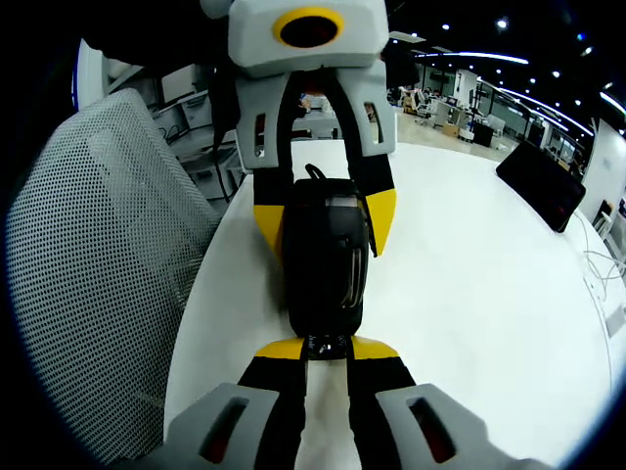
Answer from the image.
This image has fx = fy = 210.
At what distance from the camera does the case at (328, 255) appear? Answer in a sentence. Measured from the camera, the case at (328, 255) is 3.8 in away.
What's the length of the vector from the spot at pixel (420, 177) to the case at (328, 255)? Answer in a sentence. The straight-line distance between the spot at pixel (420, 177) and the case at (328, 255) is 11.0 in.
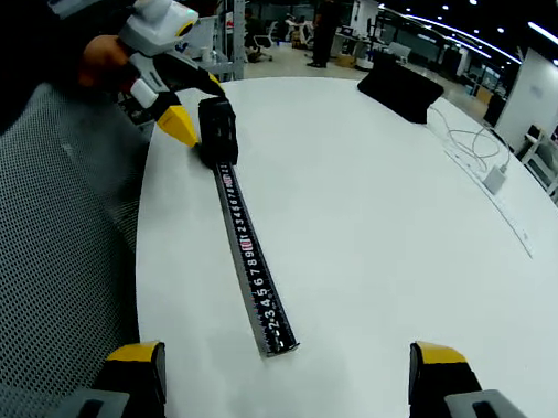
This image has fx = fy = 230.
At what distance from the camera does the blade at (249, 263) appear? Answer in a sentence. Measured from the camera, the blade at (249, 263) is 7.9 in away.
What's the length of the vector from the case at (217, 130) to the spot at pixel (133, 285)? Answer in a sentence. The straight-line distance between the case at (217, 130) and the spot at pixel (133, 285) is 8.2 in.
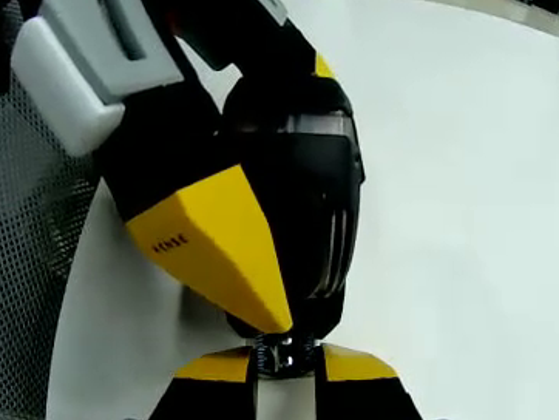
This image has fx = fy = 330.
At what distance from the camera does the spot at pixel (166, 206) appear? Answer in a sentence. Measured from the camera, the spot at pixel (166, 206) is 2.7 in away.
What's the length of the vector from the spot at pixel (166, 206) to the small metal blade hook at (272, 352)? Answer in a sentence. The straight-line distance between the spot at pixel (166, 206) and the small metal blade hook at (272, 352) is 2.9 in.
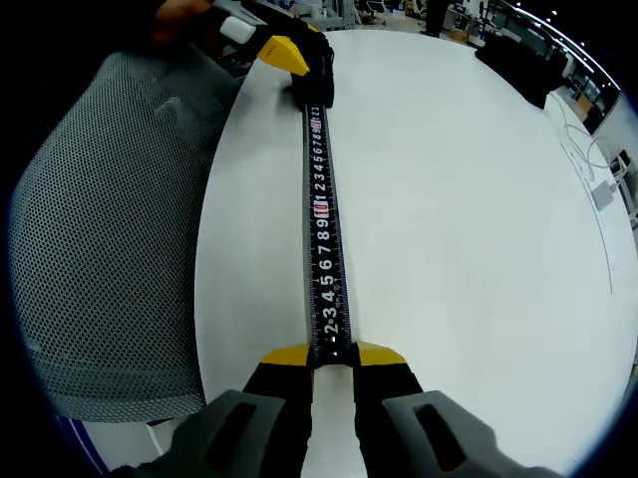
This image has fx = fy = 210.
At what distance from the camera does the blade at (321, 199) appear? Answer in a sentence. Measured from the camera, the blade at (321, 199) is 5.7 in away.
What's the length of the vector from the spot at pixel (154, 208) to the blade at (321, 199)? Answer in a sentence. The straight-line distance between the spot at pixel (154, 208) and the blade at (321, 199) is 6.1 in.
